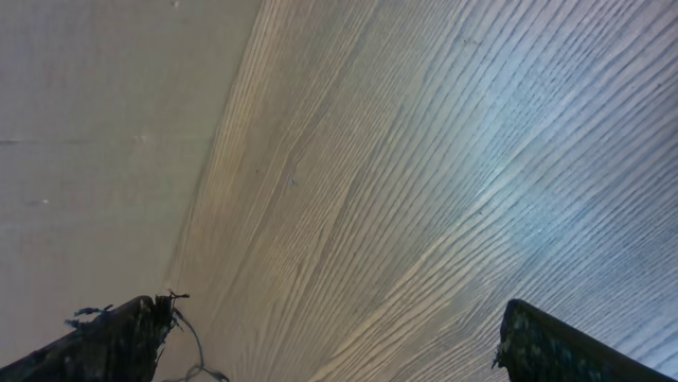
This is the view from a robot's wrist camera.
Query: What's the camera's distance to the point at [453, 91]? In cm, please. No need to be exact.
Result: Roughly 34 centimeters.
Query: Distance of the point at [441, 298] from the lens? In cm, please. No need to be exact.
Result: Roughly 38 centimeters.
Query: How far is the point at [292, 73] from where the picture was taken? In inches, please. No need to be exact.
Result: Roughly 18 inches.
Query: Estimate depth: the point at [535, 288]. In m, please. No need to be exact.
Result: Roughly 0.32 meters.
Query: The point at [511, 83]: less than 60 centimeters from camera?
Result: Yes.
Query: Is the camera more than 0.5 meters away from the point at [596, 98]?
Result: No.
